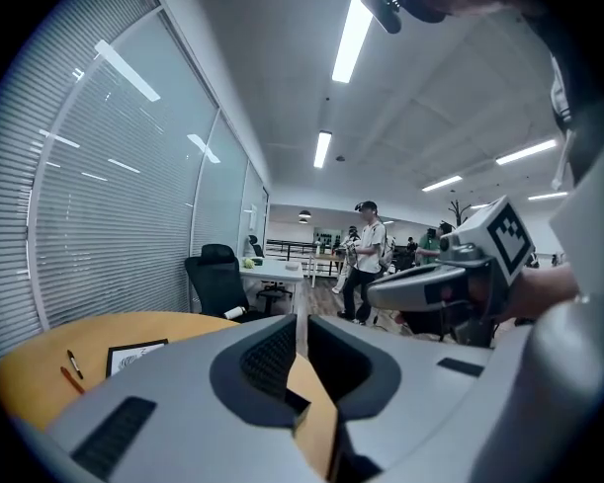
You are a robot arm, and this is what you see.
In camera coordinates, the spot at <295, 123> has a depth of 2.8 meters.
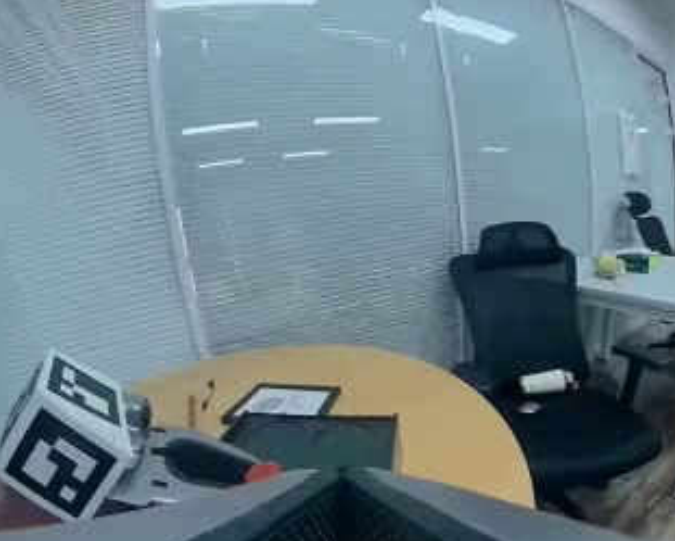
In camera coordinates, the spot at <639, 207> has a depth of 1.8 meters.
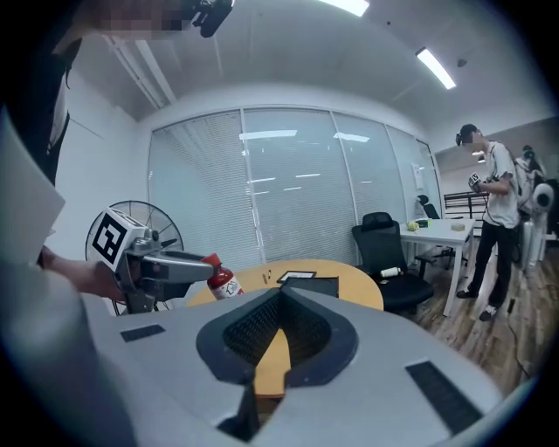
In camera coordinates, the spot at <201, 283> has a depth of 1.1 meters.
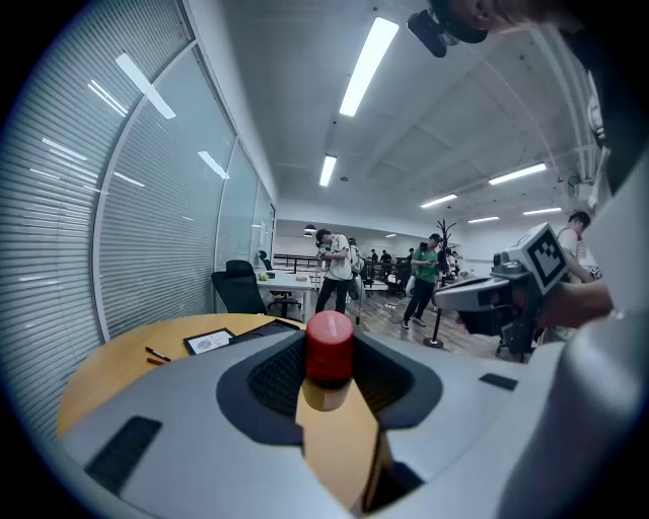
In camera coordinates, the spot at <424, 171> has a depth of 3.5 meters.
